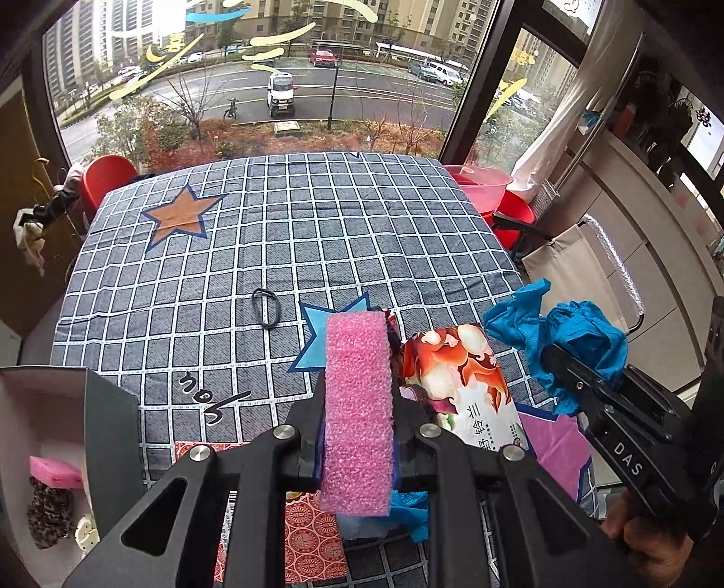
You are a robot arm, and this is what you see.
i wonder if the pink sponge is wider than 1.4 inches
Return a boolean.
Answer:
False
